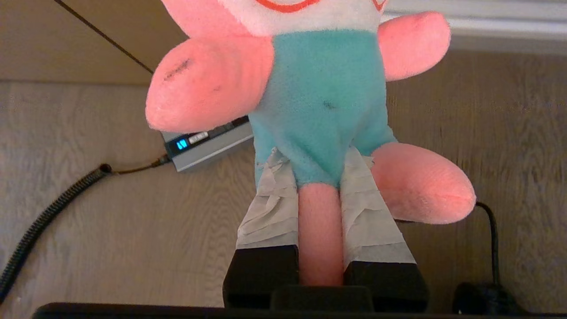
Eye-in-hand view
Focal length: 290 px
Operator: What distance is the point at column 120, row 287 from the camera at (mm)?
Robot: 673 mm
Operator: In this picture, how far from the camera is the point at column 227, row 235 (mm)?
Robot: 665 mm
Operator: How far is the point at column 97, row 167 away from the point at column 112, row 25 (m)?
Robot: 0.394 m
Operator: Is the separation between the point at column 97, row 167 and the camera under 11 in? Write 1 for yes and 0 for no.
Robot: 0
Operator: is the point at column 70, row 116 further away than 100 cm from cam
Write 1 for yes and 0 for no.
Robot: 0
